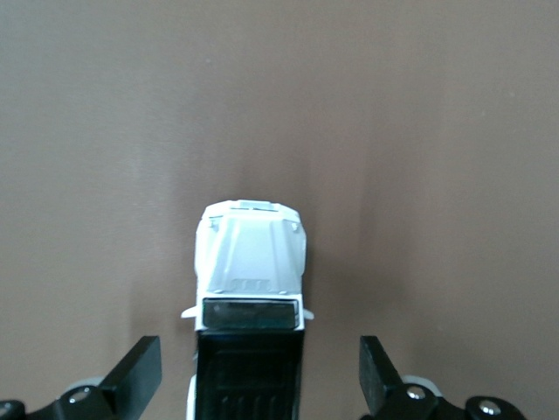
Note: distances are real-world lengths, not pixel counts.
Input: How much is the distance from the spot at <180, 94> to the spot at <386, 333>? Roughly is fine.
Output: I get 175 mm.
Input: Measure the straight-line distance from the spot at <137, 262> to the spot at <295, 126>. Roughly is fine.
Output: That's roughly 110 mm.
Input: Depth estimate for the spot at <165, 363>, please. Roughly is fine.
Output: Around 179 mm.
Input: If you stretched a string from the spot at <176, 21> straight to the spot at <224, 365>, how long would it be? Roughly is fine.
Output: Around 167 mm.
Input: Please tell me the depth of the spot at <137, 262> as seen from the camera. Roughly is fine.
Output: That's 176 mm.
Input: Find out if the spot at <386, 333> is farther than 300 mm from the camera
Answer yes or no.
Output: No
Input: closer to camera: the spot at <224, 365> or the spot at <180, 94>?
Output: Pretty sure it's the spot at <224, 365>.
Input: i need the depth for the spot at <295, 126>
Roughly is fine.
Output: 185 mm, roughly.
